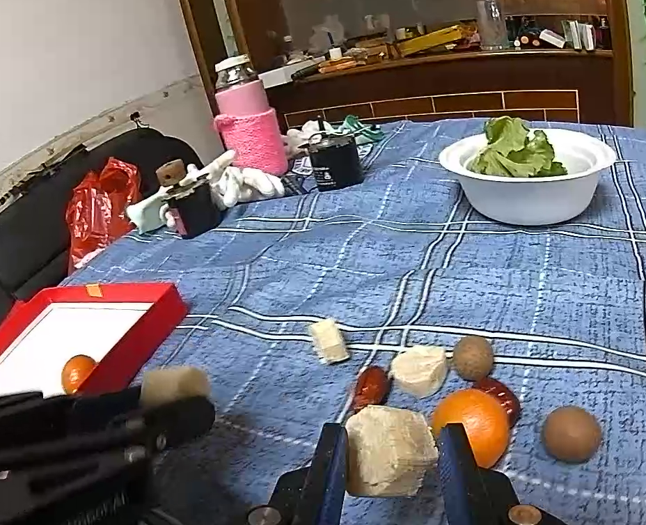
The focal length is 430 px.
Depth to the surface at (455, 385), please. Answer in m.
0.201 meters.
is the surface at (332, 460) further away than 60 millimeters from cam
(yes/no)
Yes.
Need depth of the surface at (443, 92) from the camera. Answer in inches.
43.6 inches.
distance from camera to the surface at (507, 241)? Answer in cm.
30.4 centimeters.
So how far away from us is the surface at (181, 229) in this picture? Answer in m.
0.499 meters.
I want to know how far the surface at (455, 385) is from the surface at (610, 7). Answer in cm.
109.9 centimeters.
